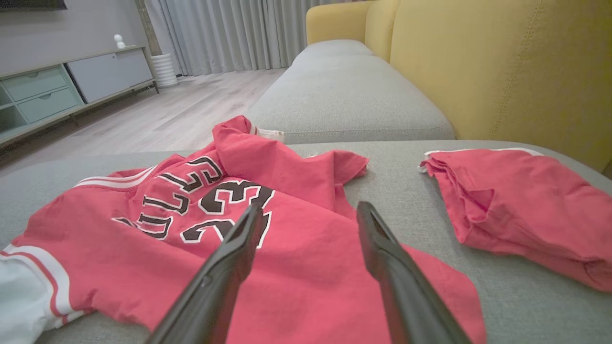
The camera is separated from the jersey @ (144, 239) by 7.7 inches.
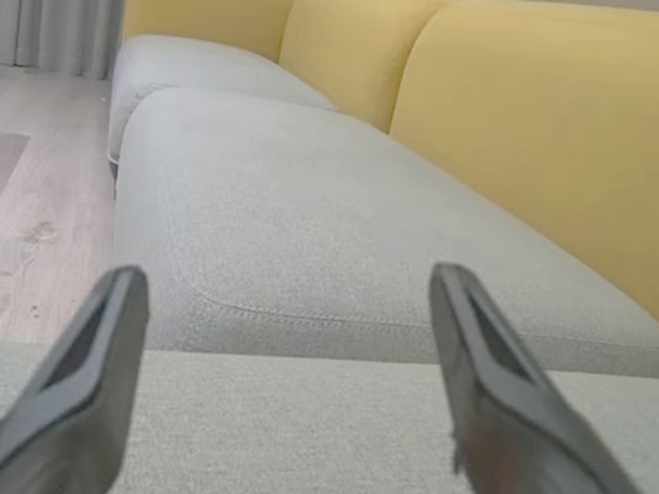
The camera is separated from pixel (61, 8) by 126.2 inches.
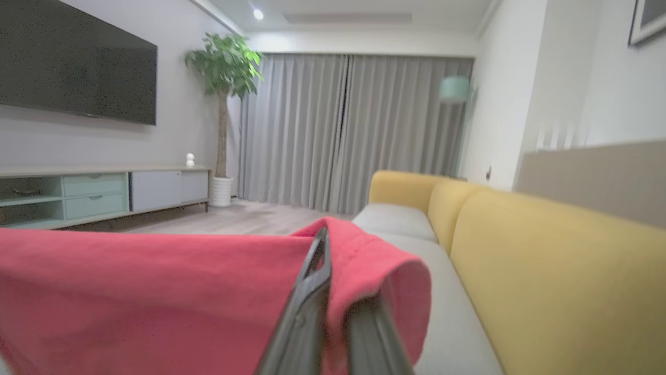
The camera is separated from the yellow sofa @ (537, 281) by 22.2 inches.
